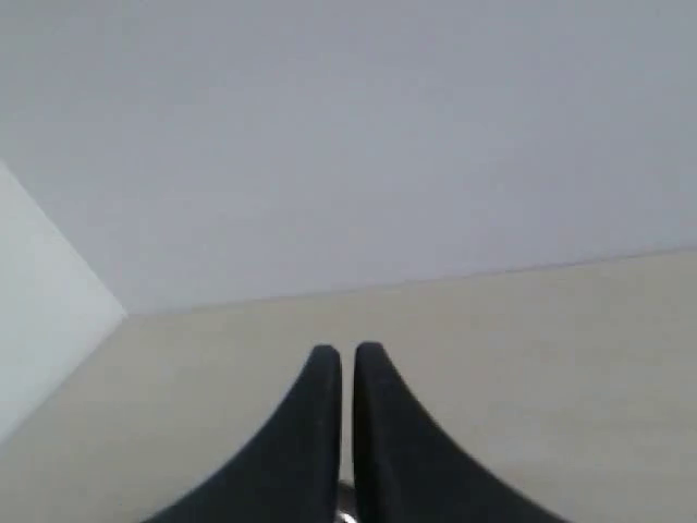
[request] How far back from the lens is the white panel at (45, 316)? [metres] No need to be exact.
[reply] 0.91m
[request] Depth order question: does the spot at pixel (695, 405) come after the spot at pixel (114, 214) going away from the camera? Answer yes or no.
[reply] No
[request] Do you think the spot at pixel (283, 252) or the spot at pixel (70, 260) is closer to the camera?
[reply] The spot at pixel (283, 252)
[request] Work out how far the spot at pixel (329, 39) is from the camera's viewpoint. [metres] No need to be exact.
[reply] 0.58m
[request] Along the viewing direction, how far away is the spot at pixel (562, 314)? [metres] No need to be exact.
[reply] 0.61m
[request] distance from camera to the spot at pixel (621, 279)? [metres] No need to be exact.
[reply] 0.61m
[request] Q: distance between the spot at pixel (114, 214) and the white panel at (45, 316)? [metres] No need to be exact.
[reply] 0.22m
